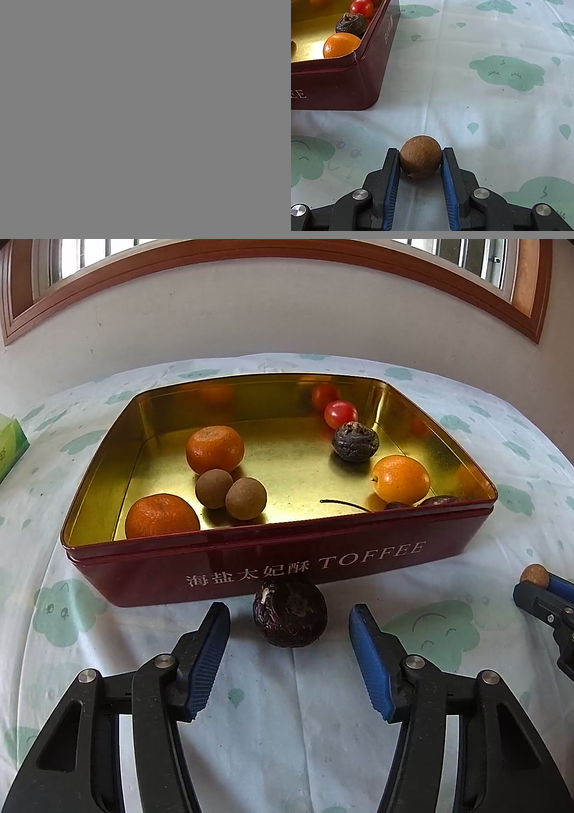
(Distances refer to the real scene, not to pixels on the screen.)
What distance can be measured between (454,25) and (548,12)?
172 millimetres

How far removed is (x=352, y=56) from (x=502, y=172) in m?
0.121

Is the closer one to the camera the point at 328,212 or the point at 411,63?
the point at 328,212

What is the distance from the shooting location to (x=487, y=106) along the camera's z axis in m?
0.156

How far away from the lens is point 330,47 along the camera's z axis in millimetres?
163

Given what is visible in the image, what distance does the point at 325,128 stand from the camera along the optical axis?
14.6 centimetres

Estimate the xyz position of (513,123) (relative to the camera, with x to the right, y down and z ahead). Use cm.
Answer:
(6.0, 0.6, 14.7)

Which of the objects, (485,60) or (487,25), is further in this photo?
(487,25)

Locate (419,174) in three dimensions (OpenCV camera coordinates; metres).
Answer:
(-0.007, 0.033, 0.112)

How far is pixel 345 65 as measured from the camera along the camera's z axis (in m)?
0.123

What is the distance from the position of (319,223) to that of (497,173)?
0.342 feet

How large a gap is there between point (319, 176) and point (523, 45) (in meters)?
0.230

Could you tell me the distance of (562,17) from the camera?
25.8 cm

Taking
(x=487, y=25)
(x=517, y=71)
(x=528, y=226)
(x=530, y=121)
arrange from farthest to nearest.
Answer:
(x=487, y=25), (x=517, y=71), (x=530, y=121), (x=528, y=226)

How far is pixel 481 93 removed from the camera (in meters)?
0.164

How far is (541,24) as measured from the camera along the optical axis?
0.238 meters

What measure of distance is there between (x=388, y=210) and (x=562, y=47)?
9.78 inches

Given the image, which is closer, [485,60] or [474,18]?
[485,60]

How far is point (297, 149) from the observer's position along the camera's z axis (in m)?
0.134

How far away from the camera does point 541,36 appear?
218 millimetres

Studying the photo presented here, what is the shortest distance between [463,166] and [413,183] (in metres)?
0.034

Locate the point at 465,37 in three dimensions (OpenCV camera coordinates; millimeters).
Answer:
(36, -84, 211)

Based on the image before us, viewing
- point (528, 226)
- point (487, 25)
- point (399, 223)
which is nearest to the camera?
point (528, 226)
